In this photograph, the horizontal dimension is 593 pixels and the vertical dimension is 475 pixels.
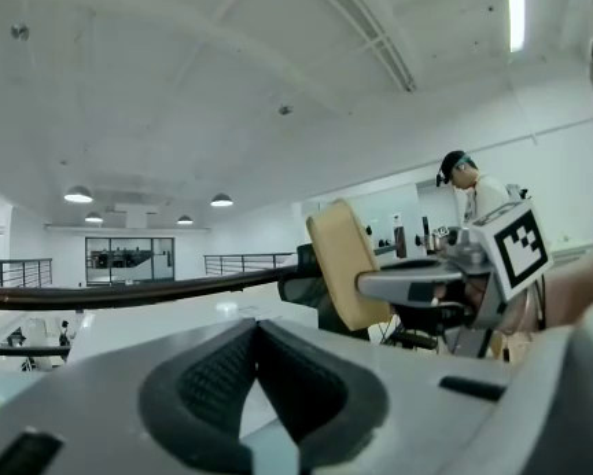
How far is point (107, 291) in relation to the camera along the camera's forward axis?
0.544m

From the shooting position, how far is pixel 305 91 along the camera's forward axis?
9.197 ft

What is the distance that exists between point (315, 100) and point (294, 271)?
3.369 metres

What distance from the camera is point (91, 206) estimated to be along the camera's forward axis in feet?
13.787

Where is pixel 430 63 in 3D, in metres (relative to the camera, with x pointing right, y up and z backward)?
(2.138, 2.498, -2.295)

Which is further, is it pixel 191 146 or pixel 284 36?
pixel 191 146

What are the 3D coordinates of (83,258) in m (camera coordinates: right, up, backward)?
(-6.249, -0.822, -4.234)

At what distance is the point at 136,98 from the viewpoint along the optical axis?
214.8 cm

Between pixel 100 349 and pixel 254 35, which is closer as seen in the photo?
pixel 100 349

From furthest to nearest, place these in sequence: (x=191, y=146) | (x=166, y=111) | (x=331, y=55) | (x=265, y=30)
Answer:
(x=191, y=146), (x=166, y=111), (x=331, y=55), (x=265, y=30)

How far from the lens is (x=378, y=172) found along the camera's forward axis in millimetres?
3483

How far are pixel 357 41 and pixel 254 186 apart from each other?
3.987 m

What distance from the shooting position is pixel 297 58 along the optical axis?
7.337 feet

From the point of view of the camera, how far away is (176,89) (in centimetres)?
228.7

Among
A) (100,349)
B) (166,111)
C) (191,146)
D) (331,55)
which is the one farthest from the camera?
(191,146)

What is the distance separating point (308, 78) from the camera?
265.3 cm

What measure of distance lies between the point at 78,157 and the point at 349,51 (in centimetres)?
533.6

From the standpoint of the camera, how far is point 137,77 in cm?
181.8

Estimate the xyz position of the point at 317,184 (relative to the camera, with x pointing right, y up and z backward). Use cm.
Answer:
(45.7, 108.9, -423.0)

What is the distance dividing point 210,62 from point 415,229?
519.5 centimetres

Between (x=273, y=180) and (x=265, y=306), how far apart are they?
4706 millimetres

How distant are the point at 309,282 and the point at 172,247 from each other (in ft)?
19.160
